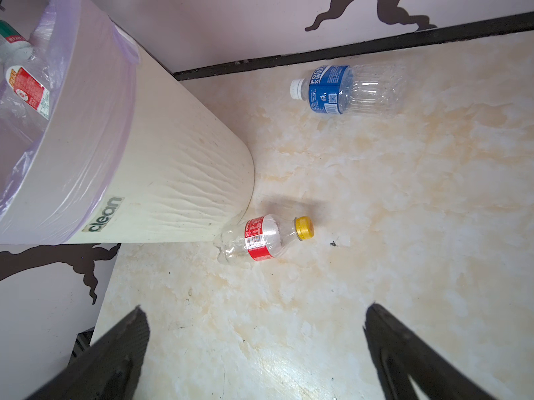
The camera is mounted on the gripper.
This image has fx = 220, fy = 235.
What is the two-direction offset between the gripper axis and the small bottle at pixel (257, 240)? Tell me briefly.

You'd move 0.5 cm to the right and 12.0 cm down.

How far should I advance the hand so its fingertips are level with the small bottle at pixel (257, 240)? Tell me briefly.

Still 19.6 cm.

